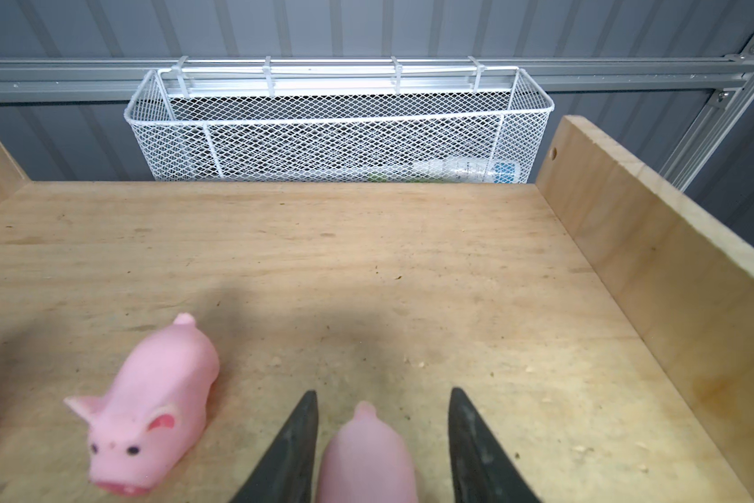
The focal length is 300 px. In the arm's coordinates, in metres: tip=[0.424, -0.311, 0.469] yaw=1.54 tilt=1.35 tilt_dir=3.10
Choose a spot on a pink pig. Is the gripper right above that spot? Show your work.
Pink pig: pixel (147, 419)
Spot straight below the gripper: (377, 442)
Offset right in the picture ≈ -0.069 m
Offset up in the picture ≈ -0.003 m
Picture right, in the arm's axes = (cos(yaw), sin(yaw)) = (cos(1.54), sin(1.54)) = (0.031, 1.000)
Picture up, in the arm's axes = (-sin(yaw), cos(yaw)) = (-1.000, 0.031)
Move = offset right × picture right + offset up × picture up = -0.069 × (0.031, 1.000) + (-0.003) × (-1.000, 0.031) = (0.001, -0.069) m
Target = tip + move = (0.424, -0.311) + (0.001, -0.069) = (0.425, -0.380) m
Length of the move = √(0.001² + (-0.069)²) = 0.069 m
Lined up (within 0.02 m)? 0.069 ≥ 0.02, so no
